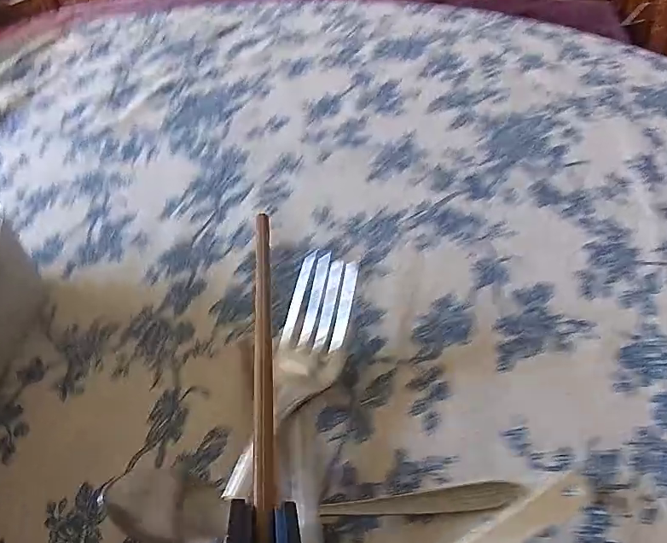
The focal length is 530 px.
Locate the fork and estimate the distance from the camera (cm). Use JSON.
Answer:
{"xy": [321, 313], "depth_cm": 21.9}

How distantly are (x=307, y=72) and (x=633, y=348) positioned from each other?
32.4 cm

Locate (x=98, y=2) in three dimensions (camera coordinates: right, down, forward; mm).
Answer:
(-624, -815, 1272)

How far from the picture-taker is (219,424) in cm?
19.5

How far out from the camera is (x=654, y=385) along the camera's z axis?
196 mm

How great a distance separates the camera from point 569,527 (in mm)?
157

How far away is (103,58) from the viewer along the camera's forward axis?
0.525 meters

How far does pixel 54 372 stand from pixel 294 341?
4.61 inches

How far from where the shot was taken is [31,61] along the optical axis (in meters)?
0.584

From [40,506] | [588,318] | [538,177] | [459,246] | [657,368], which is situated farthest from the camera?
[538,177]

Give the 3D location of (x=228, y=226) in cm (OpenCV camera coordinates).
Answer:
(-5.6, -2.5, 28.0)

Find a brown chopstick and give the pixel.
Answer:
(263, 360)

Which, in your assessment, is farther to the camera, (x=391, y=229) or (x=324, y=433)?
(x=391, y=229)

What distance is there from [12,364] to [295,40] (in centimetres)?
39.1

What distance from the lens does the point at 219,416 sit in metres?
0.198

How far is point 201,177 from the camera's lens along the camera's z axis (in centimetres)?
31.6

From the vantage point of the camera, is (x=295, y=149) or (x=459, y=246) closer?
(x=459, y=246)

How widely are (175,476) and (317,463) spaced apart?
0.177ft

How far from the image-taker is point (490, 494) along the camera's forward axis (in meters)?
0.168
